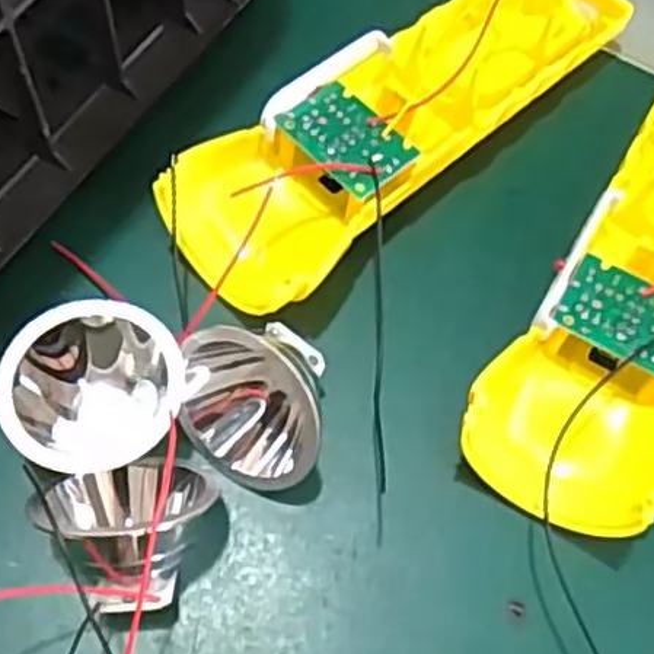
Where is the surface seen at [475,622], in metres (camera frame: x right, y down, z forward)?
(0.038, 0.075, 0.230)

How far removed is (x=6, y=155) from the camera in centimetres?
26.6

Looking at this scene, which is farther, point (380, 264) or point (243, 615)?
point (380, 264)

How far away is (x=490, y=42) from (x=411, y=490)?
0.485ft

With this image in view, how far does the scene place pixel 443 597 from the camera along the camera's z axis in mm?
232

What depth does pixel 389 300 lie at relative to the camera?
264 mm

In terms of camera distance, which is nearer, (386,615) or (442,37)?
(386,615)

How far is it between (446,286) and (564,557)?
0.273ft

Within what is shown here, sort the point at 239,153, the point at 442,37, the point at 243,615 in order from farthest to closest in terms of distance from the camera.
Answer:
the point at 442,37, the point at 239,153, the point at 243,615

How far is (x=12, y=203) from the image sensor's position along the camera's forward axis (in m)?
0.262

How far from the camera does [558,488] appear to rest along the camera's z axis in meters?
0.234

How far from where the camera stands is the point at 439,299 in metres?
0.266

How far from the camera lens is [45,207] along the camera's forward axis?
26.4 cm

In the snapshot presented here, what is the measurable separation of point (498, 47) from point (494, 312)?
0.090 meters

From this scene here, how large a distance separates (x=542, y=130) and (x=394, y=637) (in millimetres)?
167

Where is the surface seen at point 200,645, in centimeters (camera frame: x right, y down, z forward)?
(-3.1, 7.9, 22.4)

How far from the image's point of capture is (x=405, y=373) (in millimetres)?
255

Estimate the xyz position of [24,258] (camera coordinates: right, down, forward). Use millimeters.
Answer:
(-86, -19, 258)

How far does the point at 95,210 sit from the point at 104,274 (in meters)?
0.020

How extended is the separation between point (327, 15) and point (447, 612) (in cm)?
20.4

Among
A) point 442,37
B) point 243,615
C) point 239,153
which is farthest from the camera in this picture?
point 442,37

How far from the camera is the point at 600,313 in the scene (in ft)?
0.778

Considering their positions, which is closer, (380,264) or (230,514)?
(230,514)
